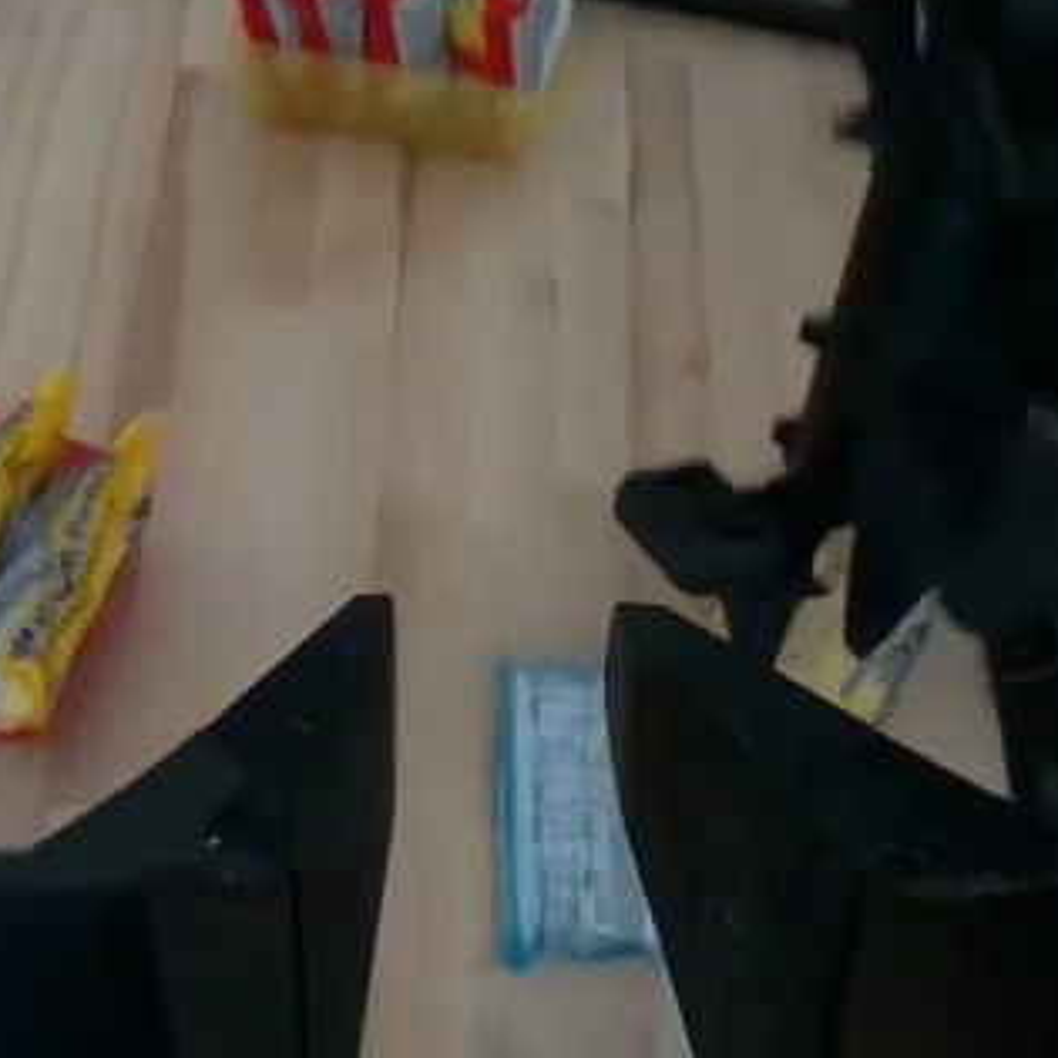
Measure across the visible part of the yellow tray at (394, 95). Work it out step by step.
True span ≈ 16.9 cm
Opposite edges: (246, 81), (540, 132)
Apparent span = sqrt((540 - 246)^2 + (132 - 81)^2) = 298 px
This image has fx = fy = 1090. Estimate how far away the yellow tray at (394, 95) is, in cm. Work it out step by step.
Depth = focal length * true span / apparent span = 1090 * 16.9 / 298 = 61.8 cm
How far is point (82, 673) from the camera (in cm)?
48.6
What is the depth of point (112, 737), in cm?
47.7
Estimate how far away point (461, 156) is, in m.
0.645
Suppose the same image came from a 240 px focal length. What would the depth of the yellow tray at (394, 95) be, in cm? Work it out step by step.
Depth = focal length * true span / apparent span = 240 * 16.9 / 298 = 13.6 cm
